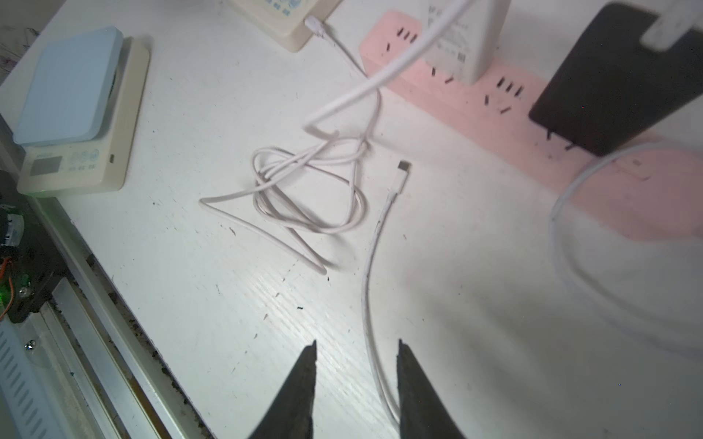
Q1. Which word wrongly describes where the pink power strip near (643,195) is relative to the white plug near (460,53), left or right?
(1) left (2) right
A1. (1)

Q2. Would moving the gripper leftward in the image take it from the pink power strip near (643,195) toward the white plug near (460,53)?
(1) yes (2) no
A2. (1)

